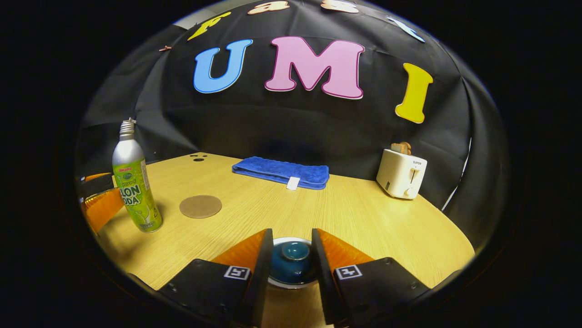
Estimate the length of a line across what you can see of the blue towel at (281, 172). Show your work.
Physical span ≈ 38.3 cm
Edge pixels: (233, 166), (328, 178)
Apparent span = √((328 − 233)² + (178 − 166)²) = 96 px
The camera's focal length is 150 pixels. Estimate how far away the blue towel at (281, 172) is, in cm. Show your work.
Distance = focal length × physical span / apparent span = 150 × 38.3 / 96 = 59.8 cm
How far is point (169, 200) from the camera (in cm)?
25.0
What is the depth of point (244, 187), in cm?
42.0
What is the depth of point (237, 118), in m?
0.61
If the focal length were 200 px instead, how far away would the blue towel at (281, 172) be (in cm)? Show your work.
Distance = focal length × physical span / apparent span = 200 × 38.3 / 96 = 79.8 cm
